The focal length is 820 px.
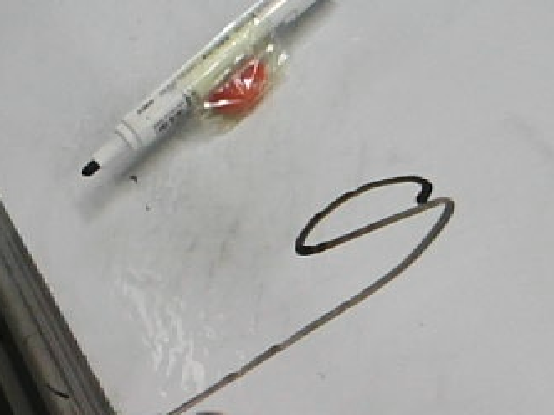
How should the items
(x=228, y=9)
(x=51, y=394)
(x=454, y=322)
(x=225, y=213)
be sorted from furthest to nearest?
(x=228, y=9), (x=225, y=213), (x=51, y=394), (x=454, y=322)

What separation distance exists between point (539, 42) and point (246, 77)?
0.112 metres

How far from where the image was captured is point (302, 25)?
1.209ft

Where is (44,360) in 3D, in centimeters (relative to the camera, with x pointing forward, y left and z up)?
(30.8, 9.0, -5.9)

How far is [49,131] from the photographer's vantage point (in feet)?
1.250

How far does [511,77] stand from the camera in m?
0.318

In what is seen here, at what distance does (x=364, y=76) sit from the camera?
1.118 feet

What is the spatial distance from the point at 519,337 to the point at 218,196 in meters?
0.127

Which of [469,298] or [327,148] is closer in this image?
[469,298]

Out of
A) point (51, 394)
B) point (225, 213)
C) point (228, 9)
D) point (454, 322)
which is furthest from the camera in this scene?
point (228, 9)

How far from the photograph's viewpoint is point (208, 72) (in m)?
0.339

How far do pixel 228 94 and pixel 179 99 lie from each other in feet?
0.069

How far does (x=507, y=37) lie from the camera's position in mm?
328

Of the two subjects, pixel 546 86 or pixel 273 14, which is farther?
pixel 273 14

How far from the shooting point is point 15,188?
36.8 centimetres

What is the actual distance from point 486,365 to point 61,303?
165 millimetres

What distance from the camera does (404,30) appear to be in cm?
34.6

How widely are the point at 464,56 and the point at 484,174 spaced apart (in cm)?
5.5

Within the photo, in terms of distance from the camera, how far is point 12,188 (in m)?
0.368

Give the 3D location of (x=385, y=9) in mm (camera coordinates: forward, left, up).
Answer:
(356, -45, 83)

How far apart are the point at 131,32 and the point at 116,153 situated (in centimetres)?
9.3

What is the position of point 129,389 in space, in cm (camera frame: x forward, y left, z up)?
(29.7, 5.4, -6.7)
